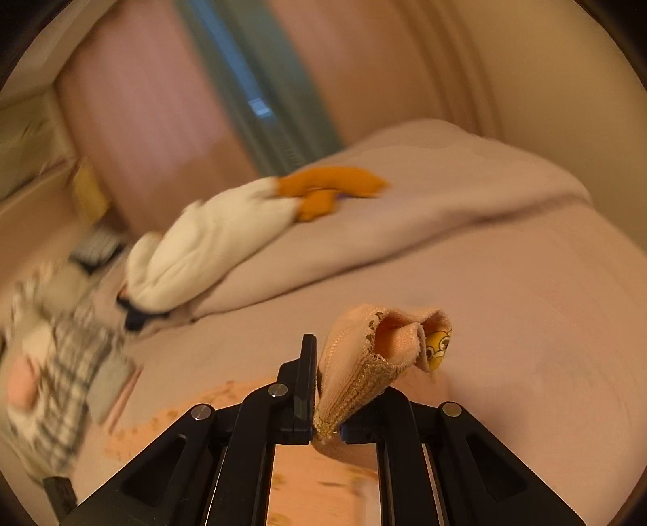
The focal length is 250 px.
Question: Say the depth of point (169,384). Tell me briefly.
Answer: From the viewpoint of this photo, point (169,384) is 48.3 cm away.

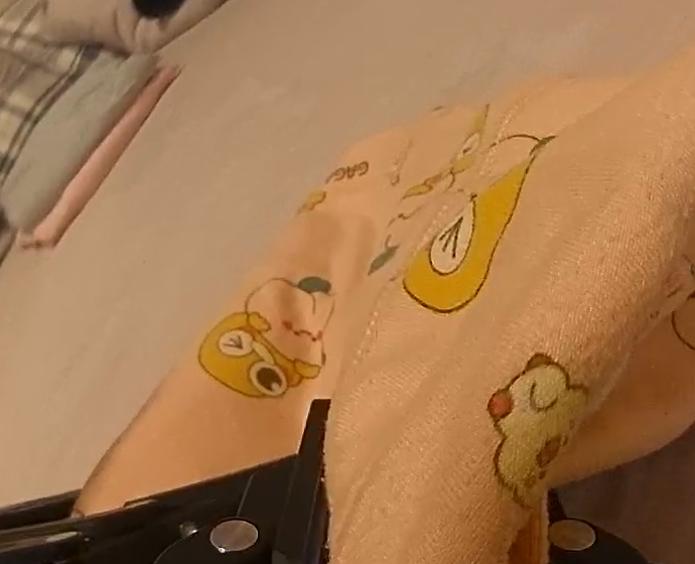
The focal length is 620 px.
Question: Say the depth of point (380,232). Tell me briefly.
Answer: From the viewpoint of this photo, point (380,232) is 19.1 cm away.

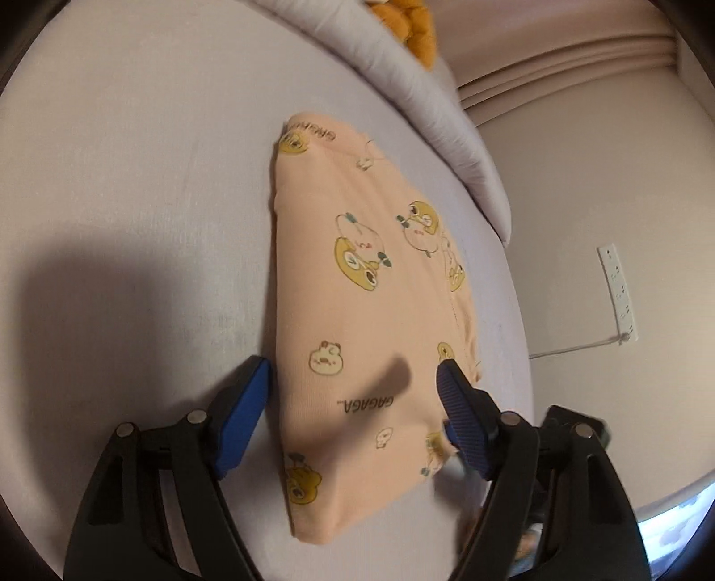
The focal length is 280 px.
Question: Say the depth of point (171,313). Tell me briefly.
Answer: From the viewpoint of this photo, point (171,313) is 8.0 cm away.

